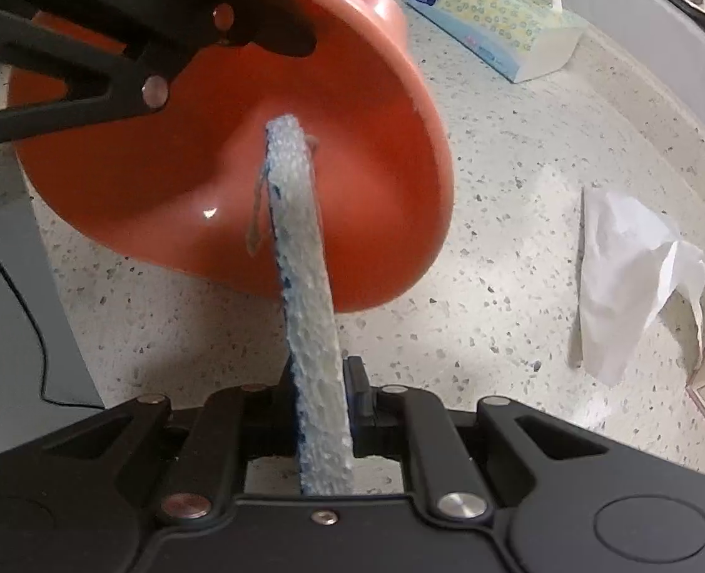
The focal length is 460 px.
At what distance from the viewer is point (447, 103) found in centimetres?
28.6

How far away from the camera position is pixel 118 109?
81mm

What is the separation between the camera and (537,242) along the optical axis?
239 millimetres

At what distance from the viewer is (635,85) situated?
31.4 cm

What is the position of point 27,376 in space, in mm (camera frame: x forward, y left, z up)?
(150, 127, -38)

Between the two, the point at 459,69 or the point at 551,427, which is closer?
the point at 551,427

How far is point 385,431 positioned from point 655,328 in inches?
8.43

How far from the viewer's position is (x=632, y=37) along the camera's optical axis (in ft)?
0.987

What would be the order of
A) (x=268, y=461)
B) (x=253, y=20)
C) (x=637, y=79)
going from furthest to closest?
(x=637, y=79) → (x=268, y=461) → (x=253, y=20)

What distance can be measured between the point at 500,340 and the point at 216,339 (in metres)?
0.123

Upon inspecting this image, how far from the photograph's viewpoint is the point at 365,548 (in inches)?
2.00

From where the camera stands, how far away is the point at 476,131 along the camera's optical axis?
277mm

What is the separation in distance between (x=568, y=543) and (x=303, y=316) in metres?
0.064

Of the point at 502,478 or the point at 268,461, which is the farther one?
the point at 268,461

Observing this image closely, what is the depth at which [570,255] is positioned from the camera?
0.240 m

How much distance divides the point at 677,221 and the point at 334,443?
32.3 centimetres

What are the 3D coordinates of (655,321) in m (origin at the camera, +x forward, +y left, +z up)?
(0.230, -0.177, -0.023)

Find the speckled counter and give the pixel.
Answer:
(498, 215)
